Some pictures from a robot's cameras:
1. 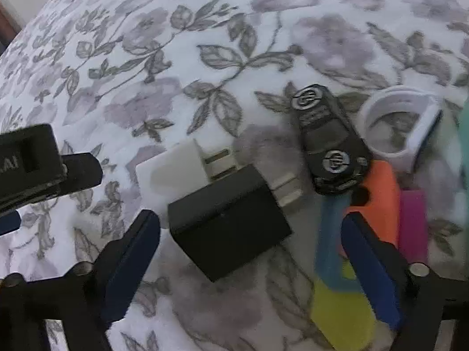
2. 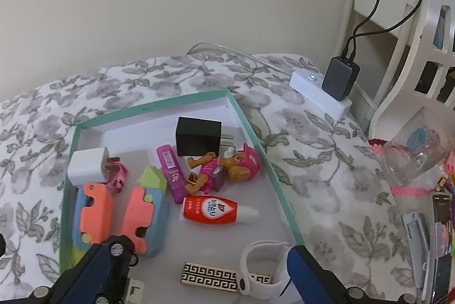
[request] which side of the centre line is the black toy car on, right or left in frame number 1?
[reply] Right
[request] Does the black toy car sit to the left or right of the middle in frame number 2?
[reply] Left
